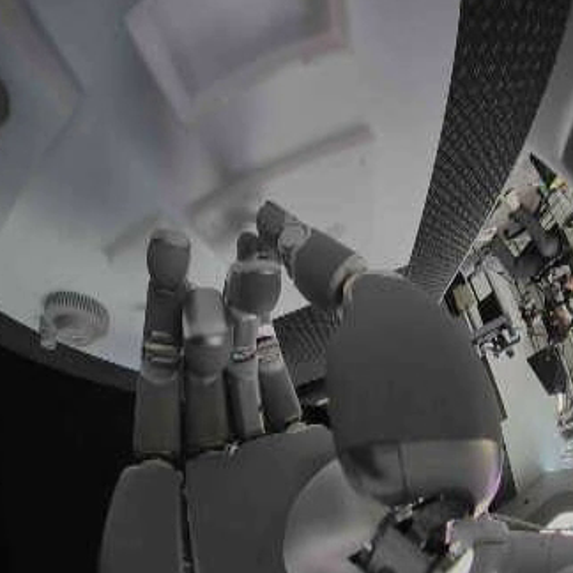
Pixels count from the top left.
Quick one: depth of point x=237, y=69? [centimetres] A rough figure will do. 8cm.
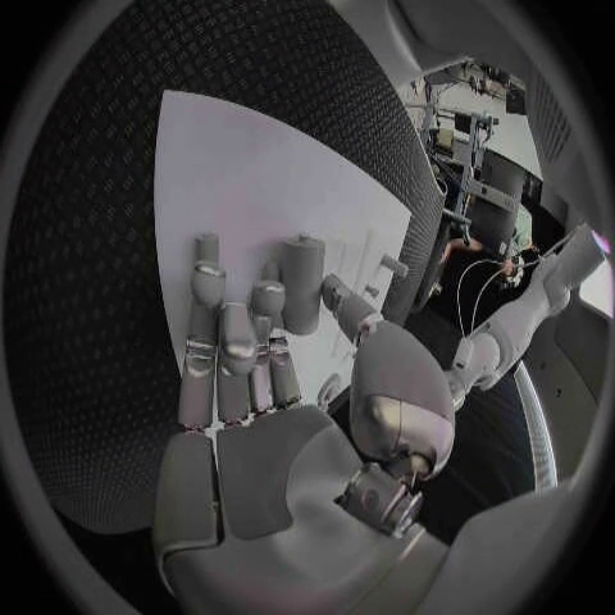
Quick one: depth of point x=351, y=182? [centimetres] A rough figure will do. 16cm.
